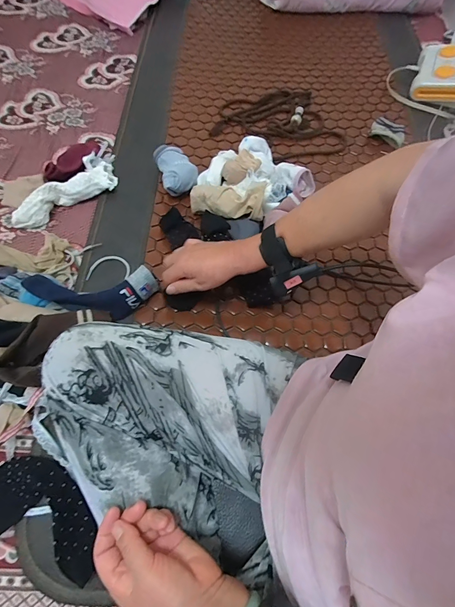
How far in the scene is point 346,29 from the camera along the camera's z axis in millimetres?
932

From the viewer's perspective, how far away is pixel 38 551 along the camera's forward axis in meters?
0.388

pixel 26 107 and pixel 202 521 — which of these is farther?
pixel 26 107

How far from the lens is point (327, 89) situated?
81.7 cm

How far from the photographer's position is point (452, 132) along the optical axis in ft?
2.396

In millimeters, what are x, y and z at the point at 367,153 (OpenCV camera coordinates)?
(318, -340, 714)

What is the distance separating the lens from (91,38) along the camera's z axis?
0.919 metres

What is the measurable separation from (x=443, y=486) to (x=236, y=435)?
256mm

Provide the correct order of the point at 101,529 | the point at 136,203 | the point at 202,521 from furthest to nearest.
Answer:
the point at 136,203
the point at 202,521
the point at 101,529

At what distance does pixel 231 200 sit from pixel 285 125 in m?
0.342

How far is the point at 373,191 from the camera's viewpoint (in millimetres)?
327

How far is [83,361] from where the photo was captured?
358 mm

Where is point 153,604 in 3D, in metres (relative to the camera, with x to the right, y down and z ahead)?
(-0.067, 0.274, 0.285)

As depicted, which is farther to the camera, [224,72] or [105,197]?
[224,72]

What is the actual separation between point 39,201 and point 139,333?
0.398m

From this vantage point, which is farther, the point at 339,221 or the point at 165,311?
the point at 165,311

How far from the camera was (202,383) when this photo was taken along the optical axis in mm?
375

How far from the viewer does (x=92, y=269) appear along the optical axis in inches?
21.96

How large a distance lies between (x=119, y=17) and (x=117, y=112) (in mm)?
419

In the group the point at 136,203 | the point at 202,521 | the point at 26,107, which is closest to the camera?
the point at 202,521

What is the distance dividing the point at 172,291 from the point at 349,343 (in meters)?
0.306

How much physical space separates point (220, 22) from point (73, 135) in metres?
0.590

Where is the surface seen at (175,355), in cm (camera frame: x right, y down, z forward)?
(-6.3, 6.3, 38.2)
